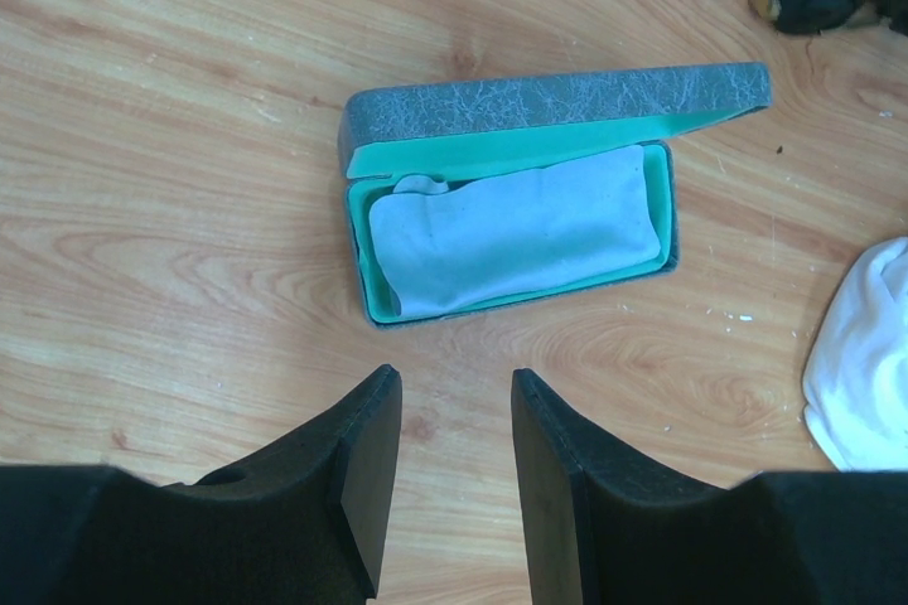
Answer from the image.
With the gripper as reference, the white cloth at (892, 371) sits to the right.
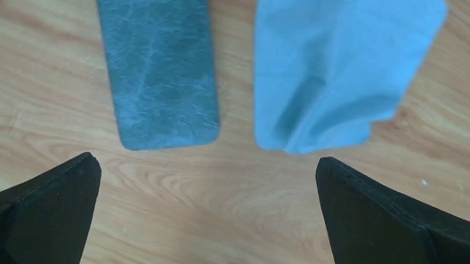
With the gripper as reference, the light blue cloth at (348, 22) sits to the right.
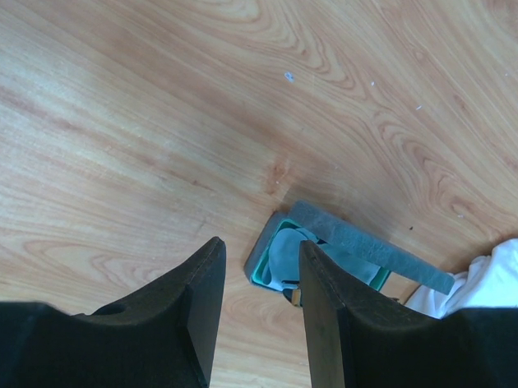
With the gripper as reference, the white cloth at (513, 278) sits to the right.
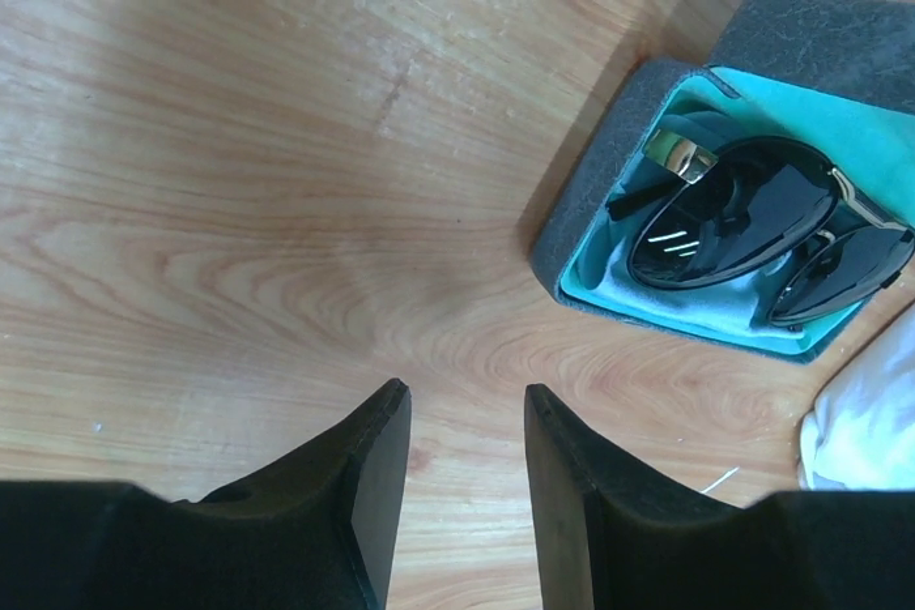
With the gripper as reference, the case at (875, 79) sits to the right.
